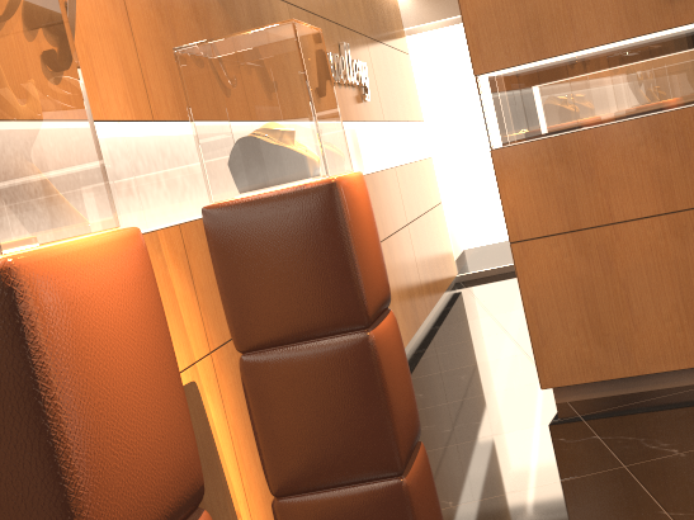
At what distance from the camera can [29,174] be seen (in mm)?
1624

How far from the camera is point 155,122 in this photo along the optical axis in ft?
14.4

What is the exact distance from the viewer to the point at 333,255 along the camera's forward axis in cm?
352

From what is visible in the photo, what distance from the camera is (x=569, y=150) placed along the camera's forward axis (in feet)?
19.3

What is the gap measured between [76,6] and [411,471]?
1.92 metres

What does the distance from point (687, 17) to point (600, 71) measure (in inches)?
19.9

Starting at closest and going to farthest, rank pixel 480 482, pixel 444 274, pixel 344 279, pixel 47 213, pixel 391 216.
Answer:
pixel 47 213 → pixel 344 279 → pixel 480 482 → pixel 391 216 → pixel 444 274

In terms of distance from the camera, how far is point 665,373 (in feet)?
19.4

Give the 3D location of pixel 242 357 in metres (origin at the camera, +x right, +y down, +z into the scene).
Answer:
(-0.33, 0.31, 3.64)

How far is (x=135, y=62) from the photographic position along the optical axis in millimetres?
4296

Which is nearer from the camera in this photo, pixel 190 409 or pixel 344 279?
pixel 344 279

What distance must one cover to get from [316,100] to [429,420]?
3302mm

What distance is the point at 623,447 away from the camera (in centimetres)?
509

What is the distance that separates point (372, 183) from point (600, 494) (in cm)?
442

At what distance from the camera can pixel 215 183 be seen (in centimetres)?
360

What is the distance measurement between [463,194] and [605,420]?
7.13m

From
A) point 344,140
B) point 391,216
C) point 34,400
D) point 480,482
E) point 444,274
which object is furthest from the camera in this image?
point 444,274

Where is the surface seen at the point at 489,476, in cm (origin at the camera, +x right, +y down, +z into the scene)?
(65, 100, 514)

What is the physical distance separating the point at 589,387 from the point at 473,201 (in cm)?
660

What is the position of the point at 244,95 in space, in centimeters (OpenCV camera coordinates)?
(-32, -51, 355)

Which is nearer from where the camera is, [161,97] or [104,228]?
[104,228]

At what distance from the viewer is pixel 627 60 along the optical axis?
570 cm

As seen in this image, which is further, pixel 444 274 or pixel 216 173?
pixel 444 274
